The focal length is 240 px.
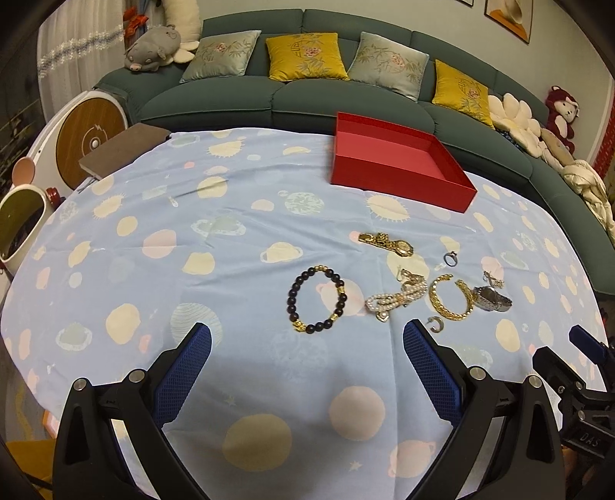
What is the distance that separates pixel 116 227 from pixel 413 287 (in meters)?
0.382

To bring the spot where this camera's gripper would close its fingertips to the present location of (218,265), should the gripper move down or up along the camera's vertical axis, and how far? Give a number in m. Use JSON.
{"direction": "up", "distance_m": 0.028}

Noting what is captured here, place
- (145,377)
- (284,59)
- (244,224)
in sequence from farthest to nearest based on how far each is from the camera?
(284,59), (244,224), (145,377)

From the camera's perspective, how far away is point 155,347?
0.522 ft

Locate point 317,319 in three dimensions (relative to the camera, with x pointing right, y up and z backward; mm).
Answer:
(8, -54, -208)

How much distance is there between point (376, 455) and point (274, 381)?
104 millimetres

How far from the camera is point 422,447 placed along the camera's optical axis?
134mm

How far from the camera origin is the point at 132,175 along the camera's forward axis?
329 mm

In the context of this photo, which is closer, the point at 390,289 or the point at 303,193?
the point at 390,289

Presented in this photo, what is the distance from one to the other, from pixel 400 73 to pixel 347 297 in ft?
4.365

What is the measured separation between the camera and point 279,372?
0.571ft

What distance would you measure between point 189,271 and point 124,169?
0.332 metres

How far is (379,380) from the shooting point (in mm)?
175

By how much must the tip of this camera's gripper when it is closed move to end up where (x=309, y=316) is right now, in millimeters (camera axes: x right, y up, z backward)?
(1, -17, -78)

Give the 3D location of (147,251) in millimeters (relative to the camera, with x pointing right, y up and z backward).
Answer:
(-190, 9, -235)

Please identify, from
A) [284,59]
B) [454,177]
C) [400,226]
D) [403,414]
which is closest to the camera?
[403,414]

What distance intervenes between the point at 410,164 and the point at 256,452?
0.509 metres

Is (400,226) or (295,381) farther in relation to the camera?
(400,226)

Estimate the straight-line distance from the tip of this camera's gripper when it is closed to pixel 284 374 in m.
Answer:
0.074

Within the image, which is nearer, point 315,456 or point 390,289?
point 315,456

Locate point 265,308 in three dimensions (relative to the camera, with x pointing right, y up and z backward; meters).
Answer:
(-0.039, -0.045, -0.209)

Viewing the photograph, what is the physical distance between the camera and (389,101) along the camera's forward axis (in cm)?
84.8

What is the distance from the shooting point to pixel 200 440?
12.7 cm

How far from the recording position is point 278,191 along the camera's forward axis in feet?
1.054

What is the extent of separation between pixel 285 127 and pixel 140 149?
65.8 centimetres

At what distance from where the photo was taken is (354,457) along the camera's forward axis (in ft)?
0.432

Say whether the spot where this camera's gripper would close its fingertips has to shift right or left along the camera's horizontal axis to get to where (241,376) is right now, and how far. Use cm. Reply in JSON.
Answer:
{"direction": "left", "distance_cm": 5.3}
